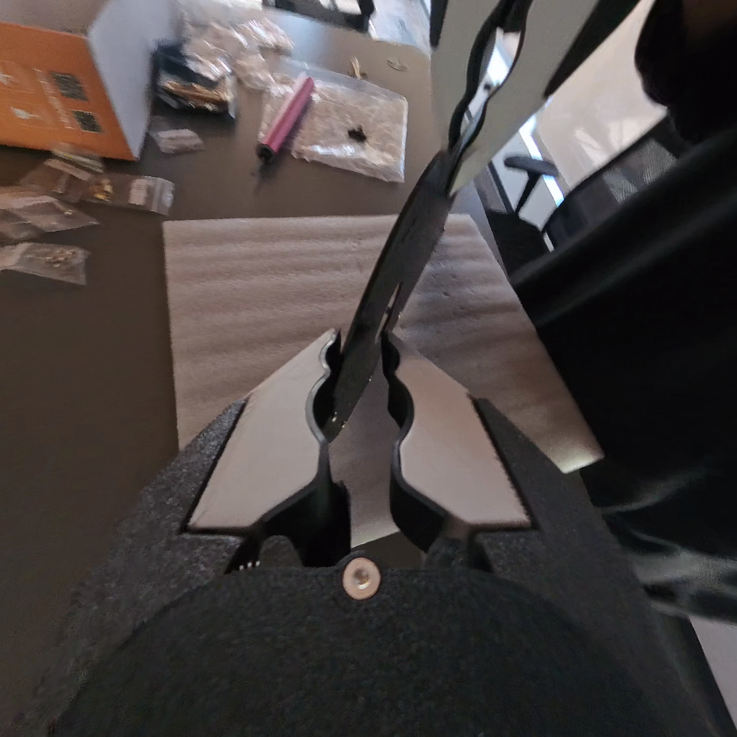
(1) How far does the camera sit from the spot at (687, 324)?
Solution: Its depth is about 9.0 in.
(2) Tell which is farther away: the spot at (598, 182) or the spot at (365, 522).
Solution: the spot at (598, 182)
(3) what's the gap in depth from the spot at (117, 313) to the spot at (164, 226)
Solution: Something like 1.6 in.
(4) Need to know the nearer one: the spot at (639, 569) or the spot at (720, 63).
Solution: It's the spot at (720, 63).
